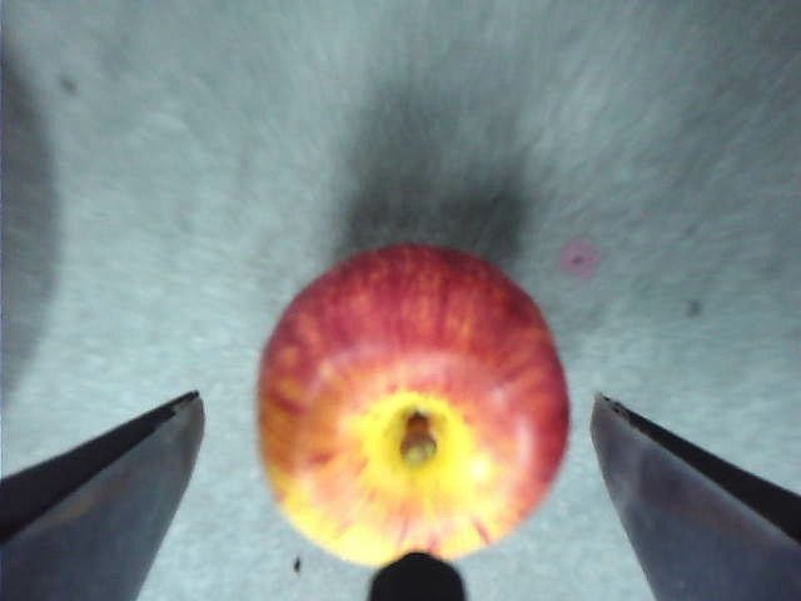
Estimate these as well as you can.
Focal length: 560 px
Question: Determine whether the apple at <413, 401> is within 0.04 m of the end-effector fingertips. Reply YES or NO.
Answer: YES

